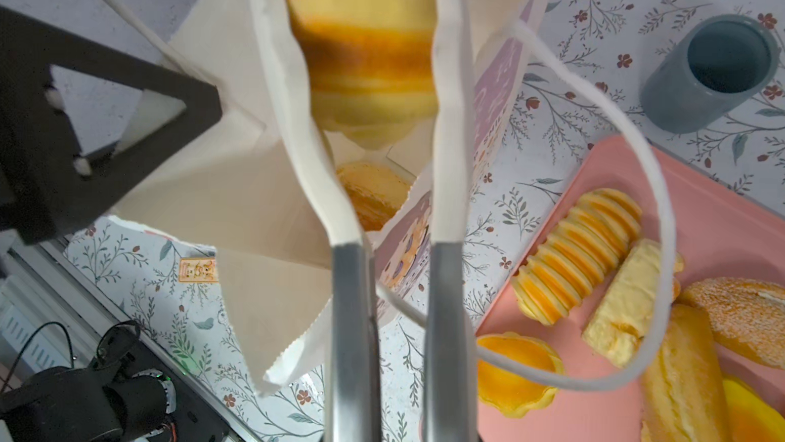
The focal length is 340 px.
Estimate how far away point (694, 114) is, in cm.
32.6
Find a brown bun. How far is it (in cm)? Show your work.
Location: (767, 326)
Edges: (742, 355), (773, 283)
Span in pixels = sqrt((773 - 742)^2 + (355 - 283)^2) = 78 px
True span ≈ 6.4 cm
Distance from the camera = focal length * true span / span in pixels = 340 * 6.4 / 78 = 27.9 cm
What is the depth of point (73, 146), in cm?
11.4
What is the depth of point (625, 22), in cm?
38.8
